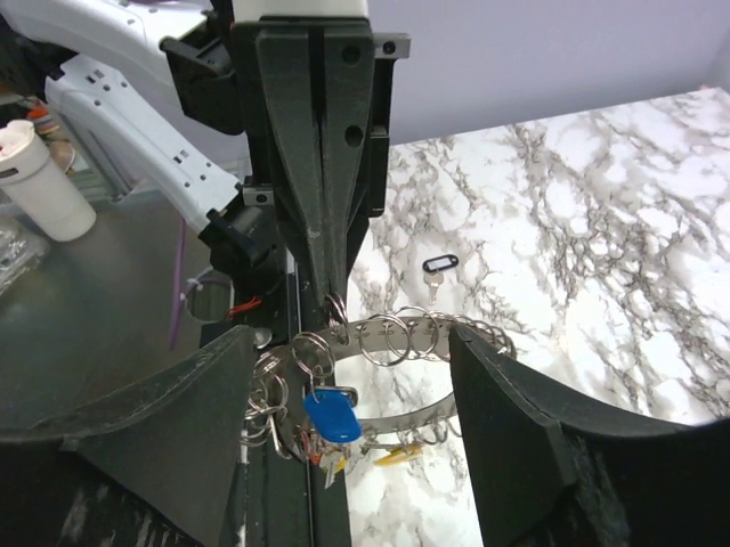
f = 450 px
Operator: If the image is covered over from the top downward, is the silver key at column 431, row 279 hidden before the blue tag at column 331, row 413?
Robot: Yes.
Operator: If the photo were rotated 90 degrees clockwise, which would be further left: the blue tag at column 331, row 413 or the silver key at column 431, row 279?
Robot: The blue tag.
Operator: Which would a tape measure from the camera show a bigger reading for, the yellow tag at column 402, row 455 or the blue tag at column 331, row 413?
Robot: The yellow tag.
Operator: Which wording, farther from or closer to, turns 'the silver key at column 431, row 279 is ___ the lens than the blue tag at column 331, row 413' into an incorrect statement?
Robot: Closer to.
